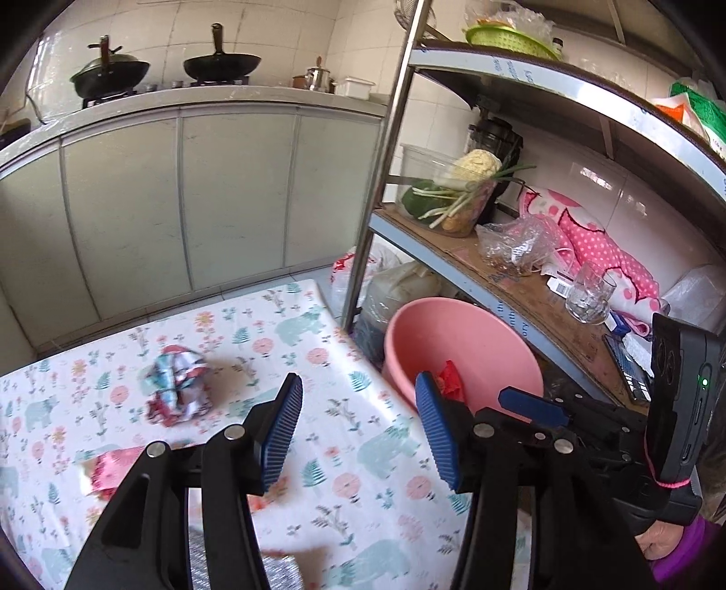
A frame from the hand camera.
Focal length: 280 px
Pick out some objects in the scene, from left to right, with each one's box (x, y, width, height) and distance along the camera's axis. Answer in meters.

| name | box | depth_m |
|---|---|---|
| pink plastic bucket | [383, 297, 161, 116] | 0.413 |
| clear plastic container | [397, 145, 99, 92] | 0.501 |
| cauliflower | [434, 149, 68, 41] | 0.476 |
| crumpled plastic wrapper | [476, 215, 81, 61] | 0.416 |
| glass mug | [565, 261, 51, 64] | 0.353 |

